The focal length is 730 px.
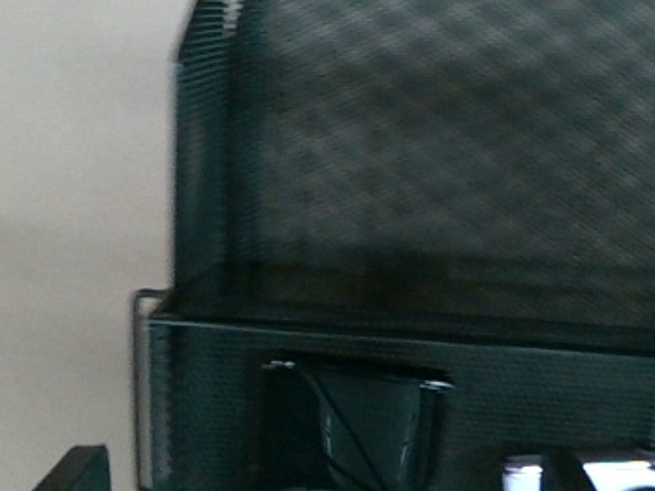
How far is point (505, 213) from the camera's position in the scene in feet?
1.268

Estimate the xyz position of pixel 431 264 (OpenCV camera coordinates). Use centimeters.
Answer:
(5.8, 1.0, 39.9)

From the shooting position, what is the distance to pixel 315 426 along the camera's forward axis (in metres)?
0.280

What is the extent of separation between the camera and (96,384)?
440 mm

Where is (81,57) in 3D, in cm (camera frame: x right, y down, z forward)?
(-12.8, -9.8, 38.3)

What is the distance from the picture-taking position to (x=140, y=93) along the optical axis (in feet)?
1.265

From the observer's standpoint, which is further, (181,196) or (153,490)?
(153,490)

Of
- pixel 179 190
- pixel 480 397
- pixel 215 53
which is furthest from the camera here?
pixel 480 397

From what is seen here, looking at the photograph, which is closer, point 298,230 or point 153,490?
point 153,490

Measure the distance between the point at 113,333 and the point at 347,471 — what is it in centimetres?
19.8

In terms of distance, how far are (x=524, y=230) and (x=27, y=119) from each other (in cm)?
27.3

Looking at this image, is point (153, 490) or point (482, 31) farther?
point (482, 31)

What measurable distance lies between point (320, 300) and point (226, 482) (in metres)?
0.121

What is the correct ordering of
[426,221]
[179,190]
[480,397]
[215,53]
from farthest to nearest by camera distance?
1. [480,397]
2. [426,221]
3. [215,53]
4. [179,190]

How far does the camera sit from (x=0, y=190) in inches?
16.09

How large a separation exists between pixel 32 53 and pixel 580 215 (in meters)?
0.301

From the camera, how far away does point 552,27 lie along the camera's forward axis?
35.4 centimetres

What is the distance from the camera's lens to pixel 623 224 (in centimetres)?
38.3

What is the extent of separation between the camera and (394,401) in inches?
10.82

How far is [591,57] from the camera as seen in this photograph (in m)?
0.357

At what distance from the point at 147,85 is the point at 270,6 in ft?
0.254

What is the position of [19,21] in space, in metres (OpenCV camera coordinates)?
(-0.159, -0.116, 0.380)

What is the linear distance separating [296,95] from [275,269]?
97 millimetres
